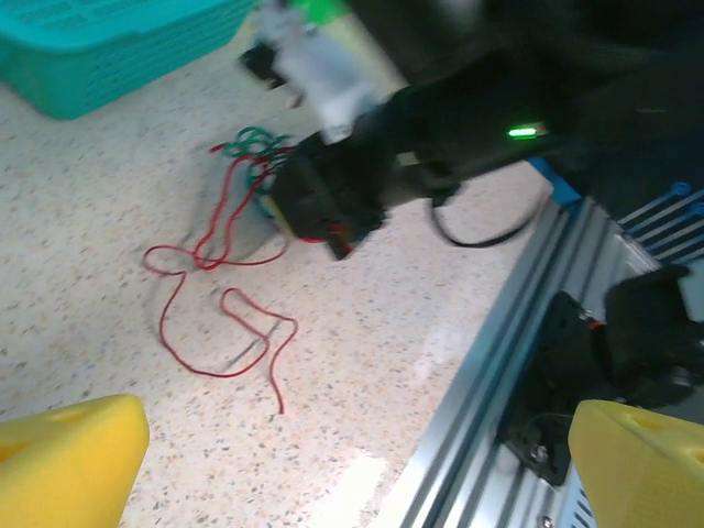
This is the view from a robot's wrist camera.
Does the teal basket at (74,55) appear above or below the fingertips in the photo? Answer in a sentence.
The teal basket at (74,55) appears above the fingertips in the photo.
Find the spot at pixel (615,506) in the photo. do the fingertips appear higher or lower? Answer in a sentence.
The fingertips are higher in the photo.
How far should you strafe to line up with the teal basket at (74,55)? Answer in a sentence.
The arm's lateral step to align the jaws with the teal basket at (74,55) is 0.162 m to the left.
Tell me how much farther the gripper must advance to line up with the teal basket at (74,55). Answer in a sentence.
In the pointing direction, the distance still to close between the jaws and the teal basket at (74,55) is 0.197 m.
